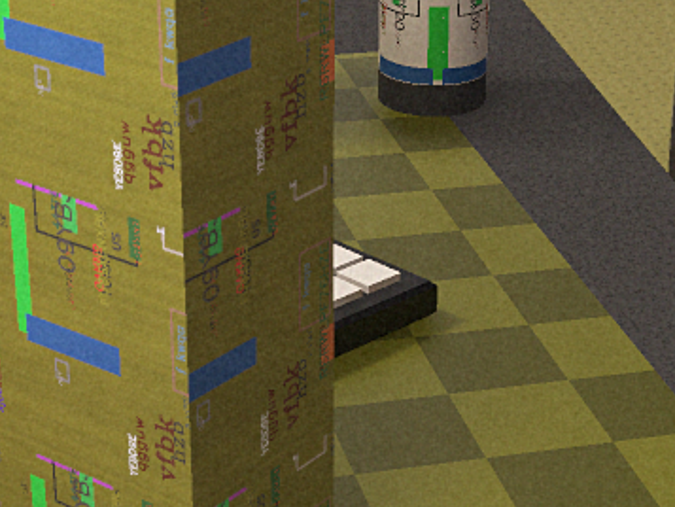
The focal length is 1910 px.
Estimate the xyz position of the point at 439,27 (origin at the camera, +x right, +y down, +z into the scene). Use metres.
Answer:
(0.046, -0.101, 0.851)

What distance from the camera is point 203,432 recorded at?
18.09 inches

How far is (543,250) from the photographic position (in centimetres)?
73.7

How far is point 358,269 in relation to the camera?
2.232ft

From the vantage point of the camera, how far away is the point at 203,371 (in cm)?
45.3

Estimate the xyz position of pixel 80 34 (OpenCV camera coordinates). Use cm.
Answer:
(-5.8, -4.9, 43.2)

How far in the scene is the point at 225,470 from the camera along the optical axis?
0.471 meters

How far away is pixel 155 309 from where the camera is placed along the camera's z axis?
448 mm

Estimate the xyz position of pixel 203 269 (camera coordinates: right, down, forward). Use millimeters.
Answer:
(-31, 4, 443)

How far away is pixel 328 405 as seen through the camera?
19.72 inches

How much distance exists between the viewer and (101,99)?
0.435 m

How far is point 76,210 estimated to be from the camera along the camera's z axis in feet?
1.487
